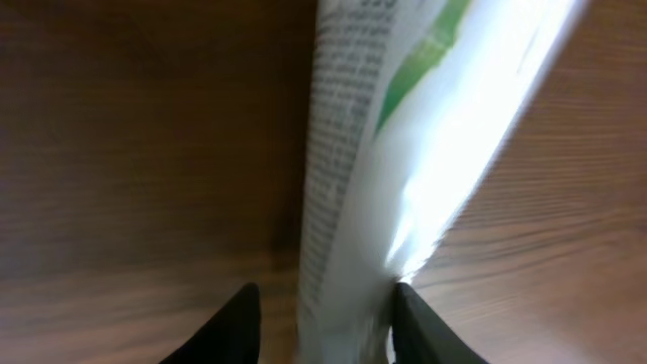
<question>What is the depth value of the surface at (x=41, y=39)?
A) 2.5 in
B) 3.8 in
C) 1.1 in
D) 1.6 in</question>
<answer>A</answer>
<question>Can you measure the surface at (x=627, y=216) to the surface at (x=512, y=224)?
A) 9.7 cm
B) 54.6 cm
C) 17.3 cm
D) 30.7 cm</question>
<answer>A</answer>
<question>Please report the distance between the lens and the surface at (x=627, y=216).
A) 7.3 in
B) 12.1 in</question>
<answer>A</answer>
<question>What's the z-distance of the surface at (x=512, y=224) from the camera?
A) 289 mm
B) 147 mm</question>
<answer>B</answer>
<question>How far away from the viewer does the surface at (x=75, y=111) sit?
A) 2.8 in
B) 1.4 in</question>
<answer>A</answer>
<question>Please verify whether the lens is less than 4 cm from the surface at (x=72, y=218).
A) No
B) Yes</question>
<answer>A</answer>
